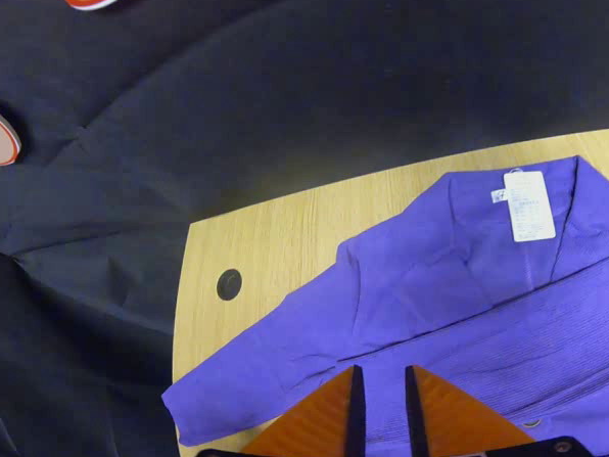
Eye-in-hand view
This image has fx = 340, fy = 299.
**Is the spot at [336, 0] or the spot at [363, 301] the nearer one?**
the spot at [336, 0]

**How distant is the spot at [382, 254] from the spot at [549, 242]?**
19.5 cm

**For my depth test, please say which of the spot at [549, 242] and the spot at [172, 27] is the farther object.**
the spot at [549, 242]

